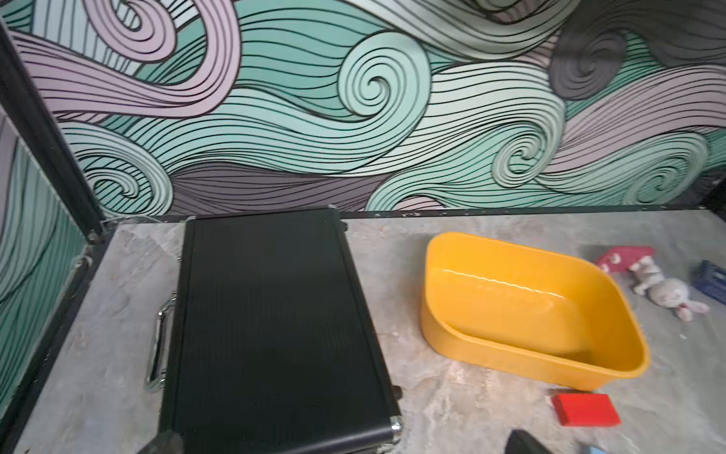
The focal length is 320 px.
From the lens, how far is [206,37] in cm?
40.2

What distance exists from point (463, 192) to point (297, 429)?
1.626ft

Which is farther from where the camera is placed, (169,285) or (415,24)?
(415,24)

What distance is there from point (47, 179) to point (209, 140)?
0.726 ft

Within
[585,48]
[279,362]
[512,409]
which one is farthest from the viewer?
[585,48]

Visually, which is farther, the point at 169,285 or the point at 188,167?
the point at 188,167

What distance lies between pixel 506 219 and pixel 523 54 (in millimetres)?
246

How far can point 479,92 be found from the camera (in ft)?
1.708

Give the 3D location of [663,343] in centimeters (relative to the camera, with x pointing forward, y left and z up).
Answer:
(45.9, -40.9, -15.1)

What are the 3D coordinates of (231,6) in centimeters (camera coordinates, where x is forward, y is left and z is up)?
(39.1, 15.5, 23.8)

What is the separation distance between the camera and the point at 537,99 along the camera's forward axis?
546 millimetres

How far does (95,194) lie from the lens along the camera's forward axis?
484 millimetres

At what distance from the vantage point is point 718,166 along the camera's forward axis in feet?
2.348

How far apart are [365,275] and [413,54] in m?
0.293

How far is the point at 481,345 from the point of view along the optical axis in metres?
0.344

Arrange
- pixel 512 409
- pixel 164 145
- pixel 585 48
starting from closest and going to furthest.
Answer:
pixel 512 409
pixel 164 145
pixel 585 48

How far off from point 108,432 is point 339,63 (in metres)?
0.477

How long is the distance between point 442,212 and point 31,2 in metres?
0.612

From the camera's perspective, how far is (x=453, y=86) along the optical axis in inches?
19.95

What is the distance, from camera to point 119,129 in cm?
43.9

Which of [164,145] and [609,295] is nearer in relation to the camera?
[609,295]

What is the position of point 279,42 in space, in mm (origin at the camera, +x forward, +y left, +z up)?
(423, 107, 216)

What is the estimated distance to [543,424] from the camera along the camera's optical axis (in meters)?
0.355
